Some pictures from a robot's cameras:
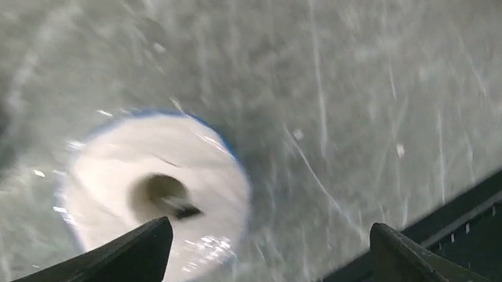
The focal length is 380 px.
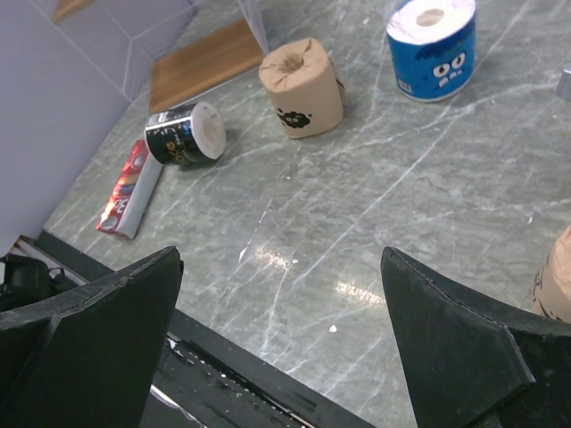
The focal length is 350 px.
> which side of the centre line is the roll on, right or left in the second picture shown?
right
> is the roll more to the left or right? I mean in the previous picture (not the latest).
left
